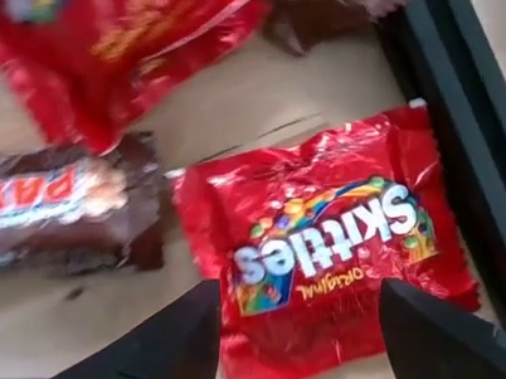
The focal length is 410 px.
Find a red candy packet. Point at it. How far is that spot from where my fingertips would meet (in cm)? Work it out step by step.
Where the fingertips would meet: pixel (308, 294), depth ≈ 10.9 cm
Red candy packet: pixel (315, 218), depth ≈ 12.5 cm
Forward = object depth − fingertip depth = 12.5 − 10.9 = 1.6 cm
Right of the fingertips ≈ 0.4 cm
Down from the fingertips ≈ -2.0 cm
Straight-line distance = √(forward² + right² + down²) = √(1.6² + 0.4² + (-2.0)²) = 2.6 cm
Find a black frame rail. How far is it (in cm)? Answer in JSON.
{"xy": [434, 44], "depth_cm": 11.7}
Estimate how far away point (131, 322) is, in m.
0.13
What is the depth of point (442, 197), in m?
0.13
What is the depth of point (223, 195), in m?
0.12
